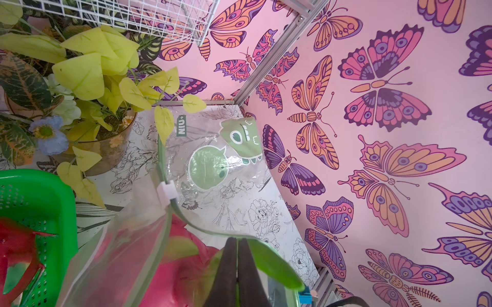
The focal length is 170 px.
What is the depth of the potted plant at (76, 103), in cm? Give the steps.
Physical size ≈ 20.0 cm
Opposite edges: (60, 178), (94, 27)
Apparent size = √((94 - 60)² + (178 - 27)²) = 155 px
Distance from the camera = focal length · physical size / apparent size = 170 · 20.0 / 155 = 21.9 cm
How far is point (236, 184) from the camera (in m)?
0.592
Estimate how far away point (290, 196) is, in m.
0.707
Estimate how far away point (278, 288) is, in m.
0.065
